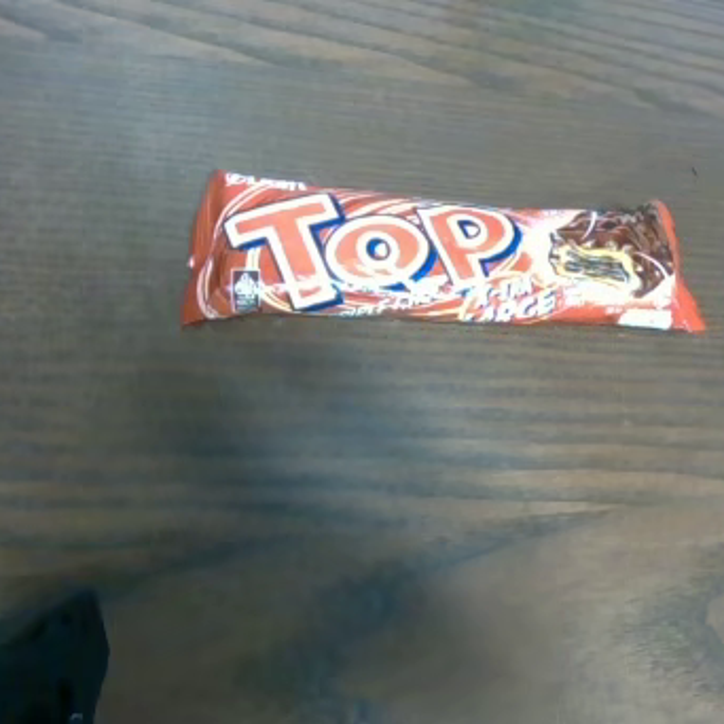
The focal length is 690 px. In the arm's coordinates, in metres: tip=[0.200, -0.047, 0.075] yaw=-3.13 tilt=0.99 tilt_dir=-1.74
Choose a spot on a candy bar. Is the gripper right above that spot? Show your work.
Candy bar: at (432, 267)
Going straight down, the gripper lands at: (327, 685)
Gap right in the picture ≈ 0.021 m
Gap up in the picture ≈ 0.120 m
Picture right, in the arm's axes = (cos(yaw), sin(yaw)) = (cos(-3.13), sin(-3.13)) = (-1.000, -0.012)
Picture up, in the arm's axes = (-sin(yaw), cos(yaw)) = (0.012, -1.000)
Move = gap right * picture right + gap up * picture up = 0.021 * (-1.000, -0.012) + 0.120 * (0.012, -1.000) = (-0.020, -0.120) m
New position = tip + move = (0.200, -0.047) + (-0.020, -0.120) = (0.180, -0.167) m
Distance to move = sqrt((-0.020)^2 + (-0.120)^2) = 0.122 m
Lined up (within 0.02 m)? 0.122 >= 0.02, so no
